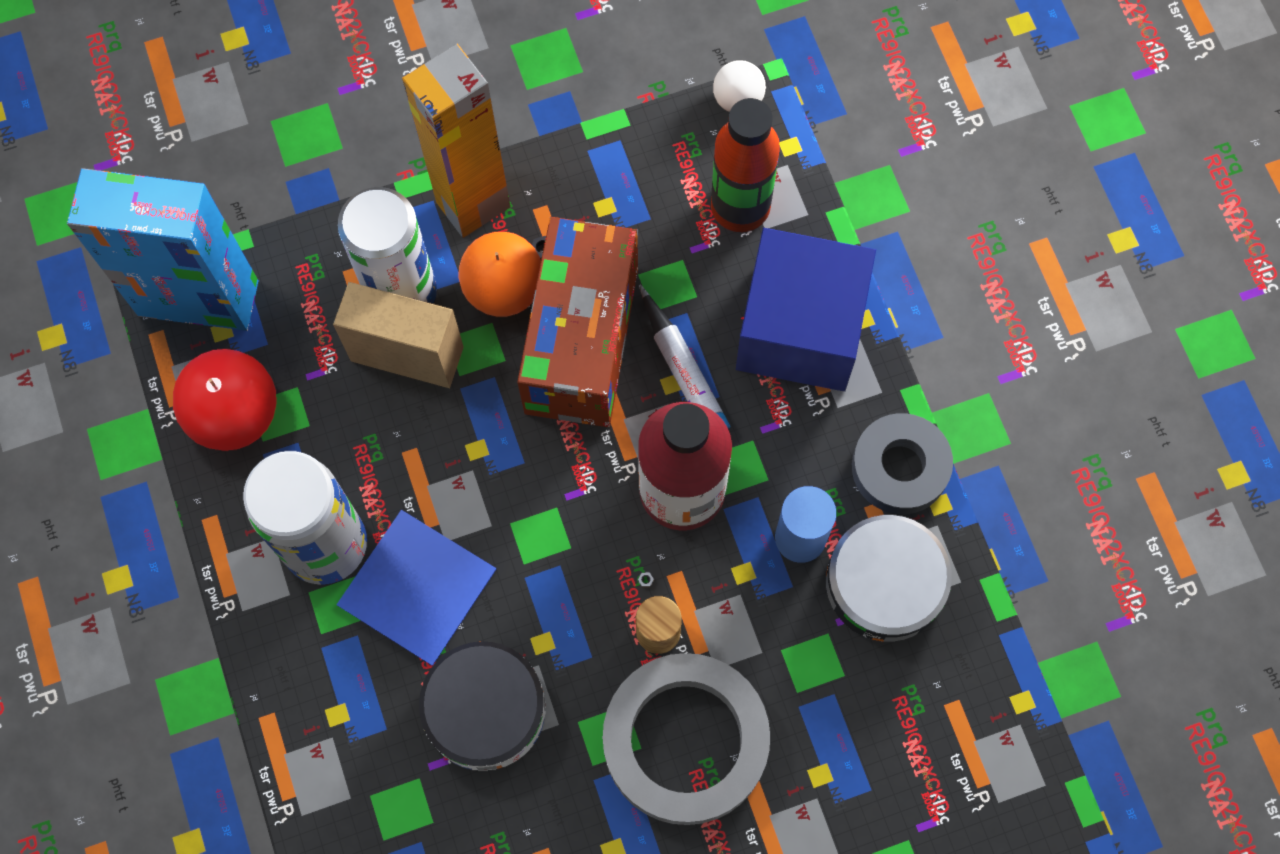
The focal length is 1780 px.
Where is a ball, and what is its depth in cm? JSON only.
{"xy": [738, 84], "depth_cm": 134.1}
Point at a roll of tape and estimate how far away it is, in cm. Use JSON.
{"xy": [913, 439], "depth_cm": 127.7}
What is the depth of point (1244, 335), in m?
2.186
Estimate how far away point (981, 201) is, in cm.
224.2
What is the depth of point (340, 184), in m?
2.255
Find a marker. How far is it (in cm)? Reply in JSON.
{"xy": [680, 358], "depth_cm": 129.7}
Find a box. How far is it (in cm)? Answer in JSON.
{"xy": [399, 334], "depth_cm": 124.0}
